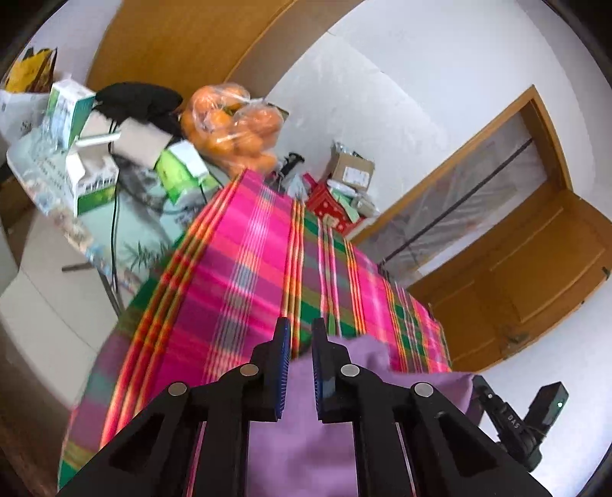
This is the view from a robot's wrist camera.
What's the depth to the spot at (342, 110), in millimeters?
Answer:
Roughly 1033 millimeters.
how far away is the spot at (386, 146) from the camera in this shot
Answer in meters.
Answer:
Roughly 1.108 meters.
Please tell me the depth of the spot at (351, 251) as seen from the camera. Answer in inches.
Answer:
Roughly 20.3 inches.
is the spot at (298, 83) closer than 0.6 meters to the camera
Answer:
Nope.
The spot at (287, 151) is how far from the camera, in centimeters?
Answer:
Roughly 121.4 centimeters.
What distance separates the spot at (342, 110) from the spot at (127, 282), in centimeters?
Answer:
Roughly 120.8 centimeters.
